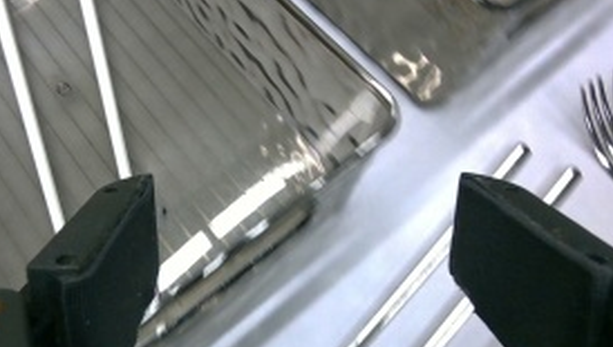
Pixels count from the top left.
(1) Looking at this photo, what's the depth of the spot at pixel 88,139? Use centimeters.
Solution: 22.0 cm
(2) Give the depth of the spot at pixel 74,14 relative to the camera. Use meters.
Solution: 0.244 m
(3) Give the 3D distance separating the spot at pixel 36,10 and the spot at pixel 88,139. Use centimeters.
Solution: 8.4 cm
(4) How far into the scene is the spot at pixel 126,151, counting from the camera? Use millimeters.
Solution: 219 mm
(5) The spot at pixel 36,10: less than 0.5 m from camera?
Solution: Yes
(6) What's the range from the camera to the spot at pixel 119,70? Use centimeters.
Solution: 23.5 cm
